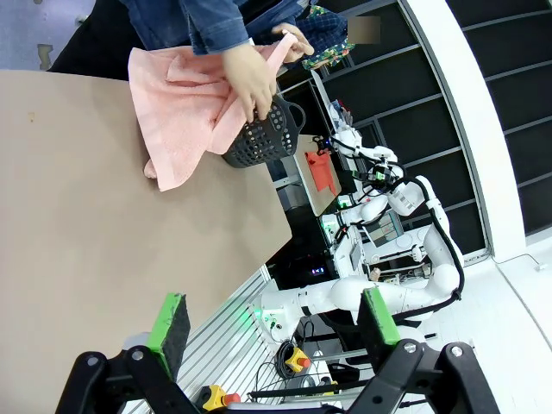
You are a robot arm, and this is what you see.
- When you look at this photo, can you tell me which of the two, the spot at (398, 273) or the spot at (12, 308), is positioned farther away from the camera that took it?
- the spot at (398, 273)
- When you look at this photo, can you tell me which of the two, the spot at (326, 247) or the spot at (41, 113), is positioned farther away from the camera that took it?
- the spot at (326, 247)
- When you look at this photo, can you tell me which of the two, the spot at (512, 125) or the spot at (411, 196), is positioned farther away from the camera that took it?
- the spot at (512, 125)
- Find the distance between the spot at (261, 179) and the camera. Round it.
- 1.18 metres
